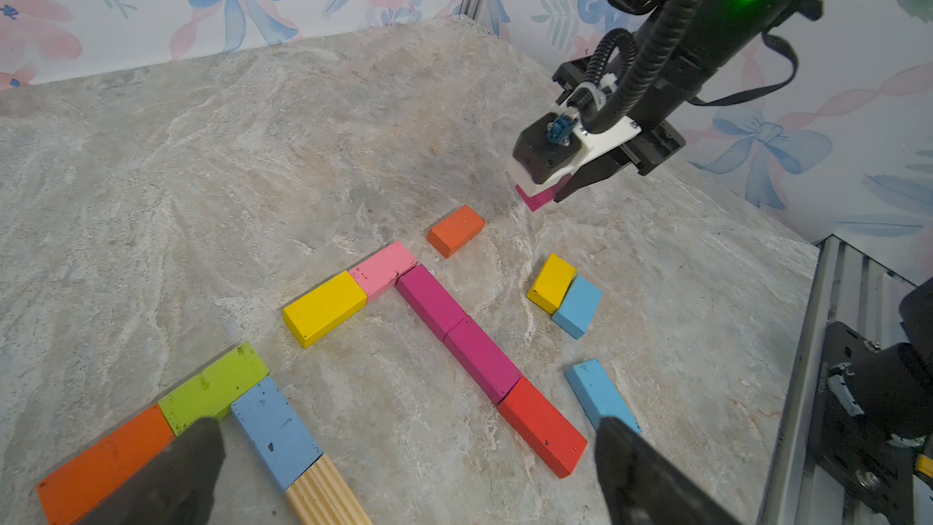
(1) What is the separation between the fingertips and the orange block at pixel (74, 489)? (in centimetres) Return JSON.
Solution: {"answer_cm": 23.1}
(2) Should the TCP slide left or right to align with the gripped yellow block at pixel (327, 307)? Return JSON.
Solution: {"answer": "left"}
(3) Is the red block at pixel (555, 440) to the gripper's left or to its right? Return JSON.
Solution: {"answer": "right"}
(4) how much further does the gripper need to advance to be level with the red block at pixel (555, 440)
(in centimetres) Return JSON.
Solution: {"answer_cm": 11.7}
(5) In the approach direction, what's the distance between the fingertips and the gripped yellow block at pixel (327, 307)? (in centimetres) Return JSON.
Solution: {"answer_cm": 18.1}
